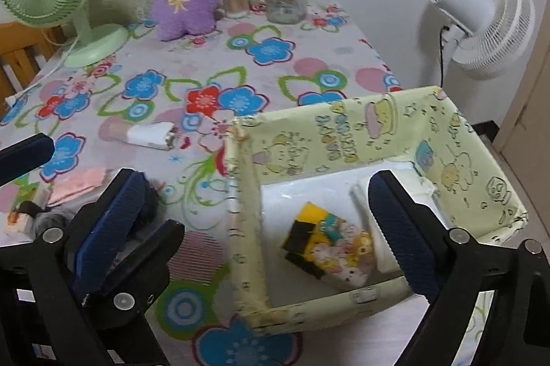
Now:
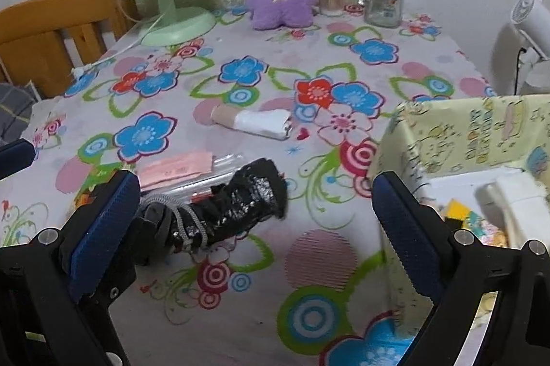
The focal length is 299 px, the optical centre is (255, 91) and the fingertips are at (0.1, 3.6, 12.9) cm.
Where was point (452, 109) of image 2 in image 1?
[289, 118]
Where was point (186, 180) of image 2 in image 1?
[85, 193]
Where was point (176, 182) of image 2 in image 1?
[78, 195]
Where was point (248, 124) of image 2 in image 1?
[137, 138]
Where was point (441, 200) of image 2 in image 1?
[293, 204]
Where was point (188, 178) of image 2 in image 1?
[86, 191]
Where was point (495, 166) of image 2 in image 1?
[375, 162]
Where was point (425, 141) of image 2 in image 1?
[272, 148]
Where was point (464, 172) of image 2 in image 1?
[335, 172]
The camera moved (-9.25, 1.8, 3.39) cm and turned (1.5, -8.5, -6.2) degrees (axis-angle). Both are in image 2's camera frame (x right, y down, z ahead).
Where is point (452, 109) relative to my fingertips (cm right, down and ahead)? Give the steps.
In image 1: (289, 118)
Lens distortion: too large to triangulate
Depth by eye ≈ 19.4 cm
Right of the camera ≈ 15.3 cm
Down from the camera ≈ 1.4 cm
From the fingertips = (right, down, depth) - fingertips = (15.3, 1.4, 19.4) - (0.1, 3.6, 12.9) = (15.2, -2.2, 6.5) cm
Between the fingers? no
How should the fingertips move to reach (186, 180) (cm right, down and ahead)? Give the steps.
In image 1: (85, 193)
Lens distortion: too large to triangulate
Depth by eye ≈ 26.7 cm
Right of the camera ≈ -6.5 cm
Down from the camera ≈ 8.4 cm
From the fingertips = (right, down, depth) - fingertips = (-6.5, 8.4, 26.7) - (0.1, 3.6, 12.9) = (-6.6, 4.8, 13.8) cm
Between the fingers? no
